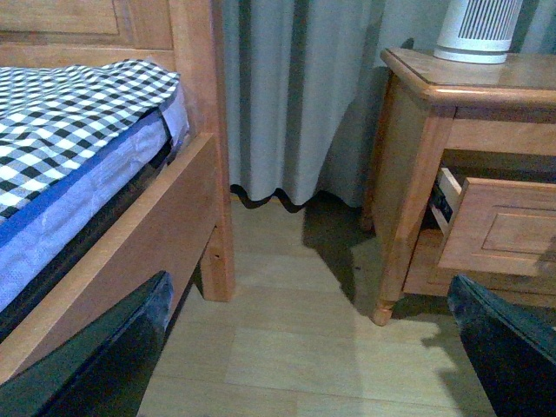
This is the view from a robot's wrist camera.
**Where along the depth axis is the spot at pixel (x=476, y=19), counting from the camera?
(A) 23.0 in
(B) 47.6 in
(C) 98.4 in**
(A) 23.0 in

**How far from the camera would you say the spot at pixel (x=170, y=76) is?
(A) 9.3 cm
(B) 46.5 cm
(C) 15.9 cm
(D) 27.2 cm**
(B) 46.5 cm

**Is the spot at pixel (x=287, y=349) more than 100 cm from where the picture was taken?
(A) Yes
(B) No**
(B) No

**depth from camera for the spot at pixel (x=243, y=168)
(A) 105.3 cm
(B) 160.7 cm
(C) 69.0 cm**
(A) 105.3 cm

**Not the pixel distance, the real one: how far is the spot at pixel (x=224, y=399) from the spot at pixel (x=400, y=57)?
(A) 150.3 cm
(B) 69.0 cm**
(B) 69.0 cm

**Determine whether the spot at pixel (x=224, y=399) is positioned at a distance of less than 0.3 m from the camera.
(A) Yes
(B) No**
(B) No

